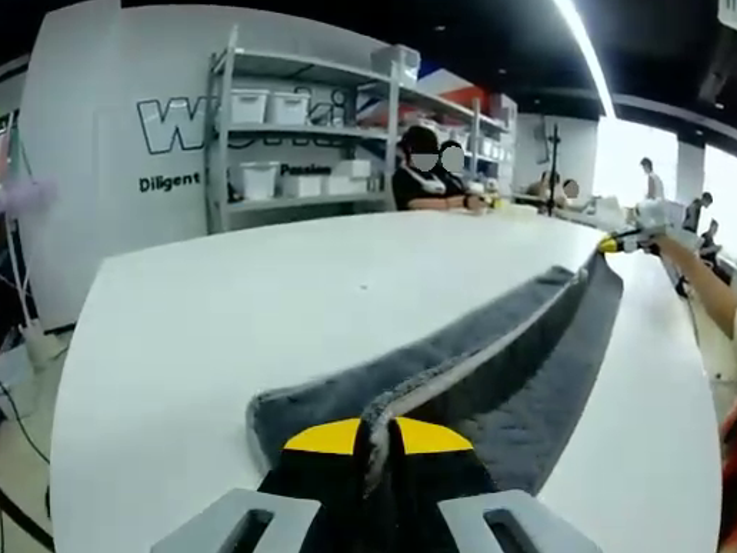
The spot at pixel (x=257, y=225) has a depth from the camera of 253.7 centimeters.
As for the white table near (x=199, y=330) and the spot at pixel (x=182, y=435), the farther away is the white table near (x=199, y=330).
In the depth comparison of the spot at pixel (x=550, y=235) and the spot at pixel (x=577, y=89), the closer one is the spot at pixel (x=550, y=235).
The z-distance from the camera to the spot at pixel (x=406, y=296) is 47.8 centimeters.
